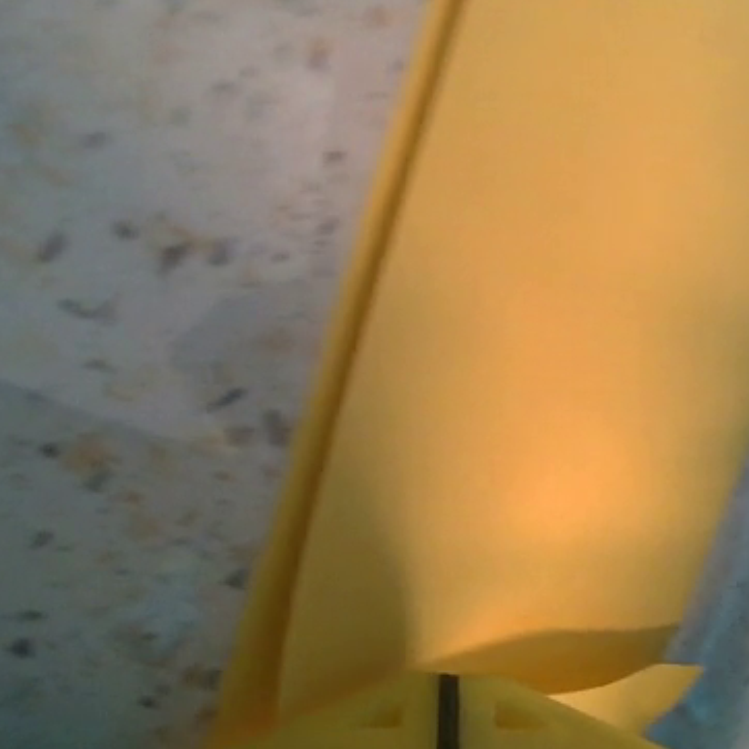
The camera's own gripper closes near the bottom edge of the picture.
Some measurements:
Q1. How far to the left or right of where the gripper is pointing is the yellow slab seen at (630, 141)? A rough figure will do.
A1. right: 2cm

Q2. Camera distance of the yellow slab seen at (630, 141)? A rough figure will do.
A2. ~10cm

